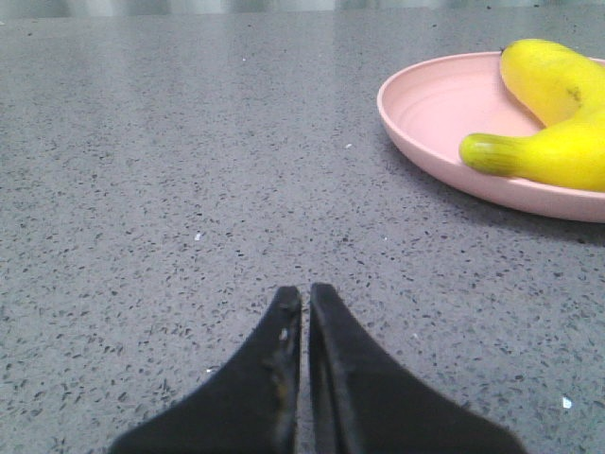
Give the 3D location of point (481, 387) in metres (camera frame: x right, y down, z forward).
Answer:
(0.058, 0.058, 0.152)

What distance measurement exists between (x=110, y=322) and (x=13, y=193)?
12.1 centimetres

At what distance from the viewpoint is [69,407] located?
0.480 ft

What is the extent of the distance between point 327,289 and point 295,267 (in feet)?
0.295

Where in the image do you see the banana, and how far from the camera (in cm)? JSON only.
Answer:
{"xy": [559, 128], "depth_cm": 20.9}

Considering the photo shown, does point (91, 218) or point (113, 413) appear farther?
point (91, 218)

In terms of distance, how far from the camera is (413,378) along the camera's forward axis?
0.072m

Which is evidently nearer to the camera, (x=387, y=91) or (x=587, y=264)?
(x=587, y=264)

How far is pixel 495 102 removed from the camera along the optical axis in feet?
1.090

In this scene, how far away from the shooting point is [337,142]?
0.298m

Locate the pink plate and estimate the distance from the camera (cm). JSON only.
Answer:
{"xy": [435, 105], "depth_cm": 32.6}

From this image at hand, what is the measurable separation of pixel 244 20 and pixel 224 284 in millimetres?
475

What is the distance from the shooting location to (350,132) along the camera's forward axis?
1.018ft

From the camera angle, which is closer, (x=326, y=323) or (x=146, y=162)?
(x=326, y=323)

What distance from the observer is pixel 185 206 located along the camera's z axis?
0.782ft

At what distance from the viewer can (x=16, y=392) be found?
151 mm

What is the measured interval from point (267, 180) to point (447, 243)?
0.103m

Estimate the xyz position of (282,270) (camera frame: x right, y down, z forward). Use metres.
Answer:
(-0.009, 0.026, 0.199)

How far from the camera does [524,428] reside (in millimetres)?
141
